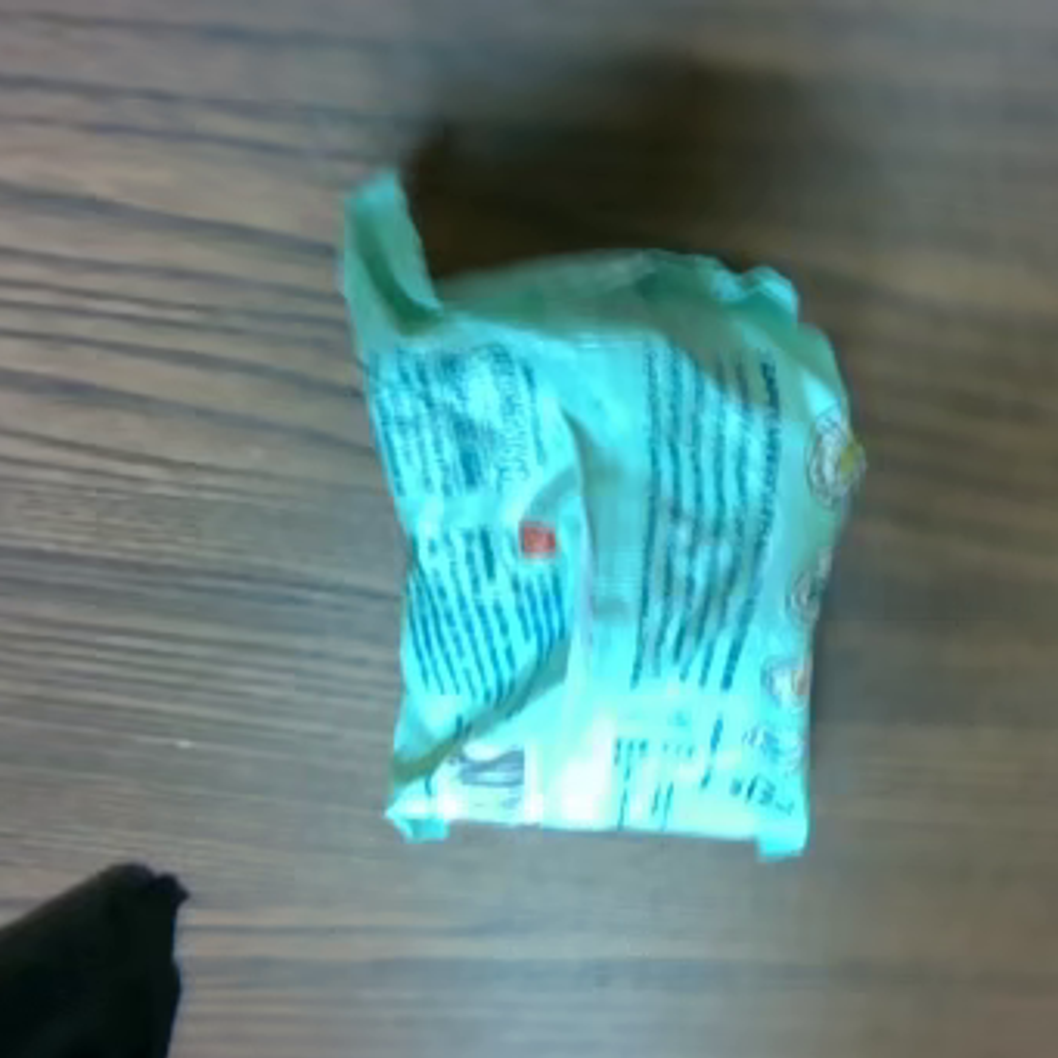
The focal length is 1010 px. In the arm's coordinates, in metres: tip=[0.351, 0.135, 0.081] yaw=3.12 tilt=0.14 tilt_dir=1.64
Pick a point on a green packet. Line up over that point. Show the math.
Green packet: at (618, 451)
Where the gripper would land: (679, 613)
Gap right in the picture ≈ -0.007 m
Gap up in the picture ≈ 0.023 m
Picture right, in the arm's axes = (cos(yaw), sin(yaw)) = (cos(3.12), sin(3.12)) = (-1.000, 0.022)
Picture up, in the arm's axes = (-sin(yaw), cos(yaw)) = (-0.022, -1.000)
Move = gap right * picture right + gap up * picture up = -0.007 * (-1.000, 0.022) + 0.023 * (-0.022, -1.000) = (0.006, -0.023) m
New position = tip + move = (0.351, 0.135) + (0.006, -0.023) = (0.357, 0.112) m
Length of the move = sqrt(0.006^2 + (-0.023)^2) = 0.024 m
Already lined up (within 0.02 m)? 0.024 >= 0.02, so no
